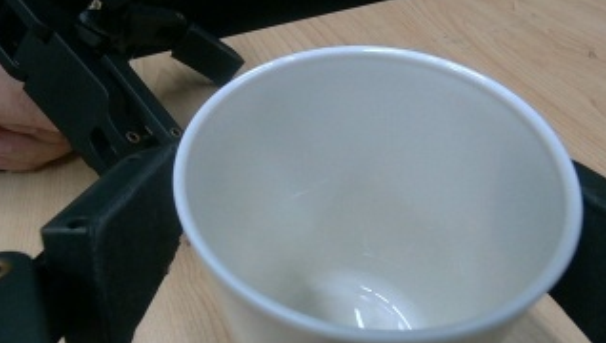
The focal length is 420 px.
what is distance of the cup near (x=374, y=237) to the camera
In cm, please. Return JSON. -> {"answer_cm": 13.2}
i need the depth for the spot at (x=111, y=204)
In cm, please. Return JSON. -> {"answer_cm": 6.8}
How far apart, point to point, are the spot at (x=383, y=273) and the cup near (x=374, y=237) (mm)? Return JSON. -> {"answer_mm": 16}
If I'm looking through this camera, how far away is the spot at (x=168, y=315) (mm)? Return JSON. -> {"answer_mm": 163}
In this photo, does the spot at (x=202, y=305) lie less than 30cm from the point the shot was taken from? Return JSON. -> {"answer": true}
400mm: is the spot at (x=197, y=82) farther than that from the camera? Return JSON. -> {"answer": false}
